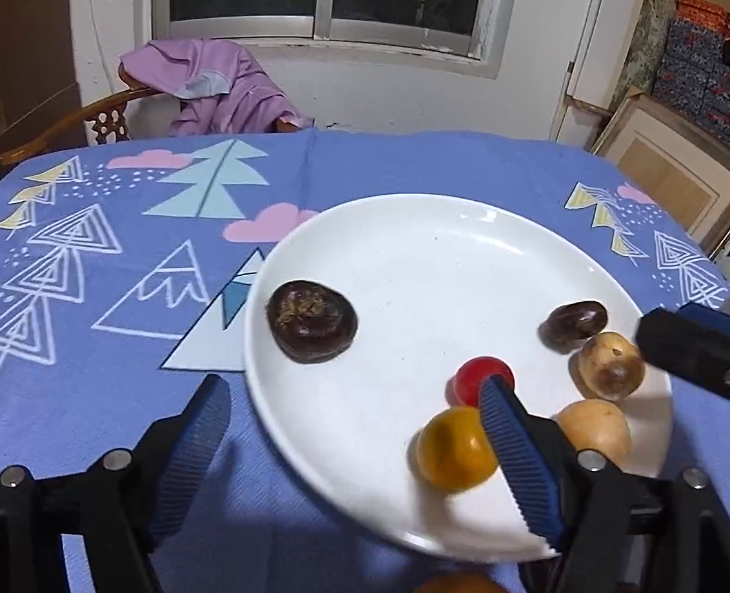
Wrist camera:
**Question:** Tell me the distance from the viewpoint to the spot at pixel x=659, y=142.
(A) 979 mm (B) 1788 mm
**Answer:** A

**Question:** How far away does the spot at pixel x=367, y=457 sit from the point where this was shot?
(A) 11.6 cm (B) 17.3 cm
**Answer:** B

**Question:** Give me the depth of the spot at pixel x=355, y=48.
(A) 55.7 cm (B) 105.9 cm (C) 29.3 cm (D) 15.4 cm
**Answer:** B

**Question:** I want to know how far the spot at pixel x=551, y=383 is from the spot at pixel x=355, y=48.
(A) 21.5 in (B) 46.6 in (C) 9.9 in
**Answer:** B

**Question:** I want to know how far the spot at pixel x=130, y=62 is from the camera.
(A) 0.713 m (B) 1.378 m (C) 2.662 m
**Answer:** A

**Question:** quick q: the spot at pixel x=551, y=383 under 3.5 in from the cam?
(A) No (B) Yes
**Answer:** A

